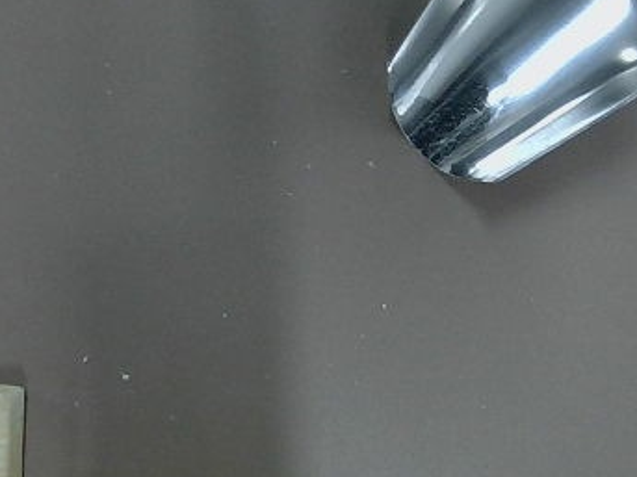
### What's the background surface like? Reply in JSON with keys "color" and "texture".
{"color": "dark grey", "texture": "smooth, with small light specks"}

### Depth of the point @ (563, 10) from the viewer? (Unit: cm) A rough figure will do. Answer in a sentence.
From the viewpoint of this photo, the point @ (563, 10) is 35 cm away.

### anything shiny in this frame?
Yes, there's a shiny, reflective silver item at the top right.

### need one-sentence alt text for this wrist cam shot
A shiny, curved metallic object enters from the top right over a plain grey surface dotted with small specks, with a bit of a pale object at the lower left edge.

